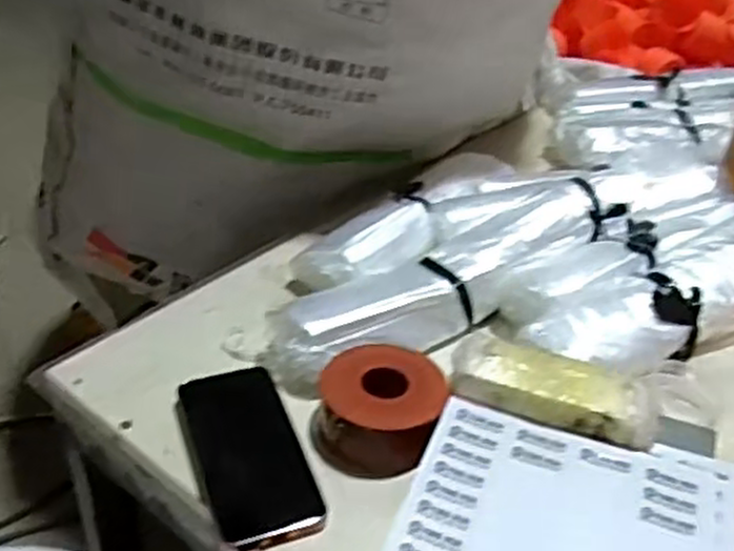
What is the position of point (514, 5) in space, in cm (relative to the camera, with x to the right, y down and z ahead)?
(16.6, -30.3, 91.2)

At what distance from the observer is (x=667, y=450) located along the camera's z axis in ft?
2.02

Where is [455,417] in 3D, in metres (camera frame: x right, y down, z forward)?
(0.067, 0.108, 0.618)

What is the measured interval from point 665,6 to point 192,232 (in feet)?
3.94

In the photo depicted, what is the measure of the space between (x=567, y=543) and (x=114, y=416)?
35.7 cm

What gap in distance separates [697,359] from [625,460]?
20.3 centimetres

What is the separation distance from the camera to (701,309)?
0.74 metres

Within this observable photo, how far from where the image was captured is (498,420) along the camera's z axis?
24.51 inches

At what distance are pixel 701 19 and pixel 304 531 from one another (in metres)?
1.51

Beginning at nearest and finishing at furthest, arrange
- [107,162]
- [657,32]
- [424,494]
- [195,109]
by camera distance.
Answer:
[424,494] < [195,109] < [107,162] < [657,32]

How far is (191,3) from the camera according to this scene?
0.85 meters

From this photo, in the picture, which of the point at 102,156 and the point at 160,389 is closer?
the point at 160,389

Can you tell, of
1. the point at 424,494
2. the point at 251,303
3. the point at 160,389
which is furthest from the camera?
the point at 251,303

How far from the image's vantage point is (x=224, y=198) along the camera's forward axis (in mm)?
993

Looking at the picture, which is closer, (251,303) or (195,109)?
(251,303)

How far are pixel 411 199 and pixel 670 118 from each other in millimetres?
408

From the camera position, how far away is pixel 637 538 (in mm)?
543

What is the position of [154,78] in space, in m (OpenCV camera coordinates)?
(-0.238, -0.221, 0.920)

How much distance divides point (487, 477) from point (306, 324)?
195 mm

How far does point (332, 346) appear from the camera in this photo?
2.229 ft

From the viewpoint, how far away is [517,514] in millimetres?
556

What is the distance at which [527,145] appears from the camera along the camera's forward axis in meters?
1.08
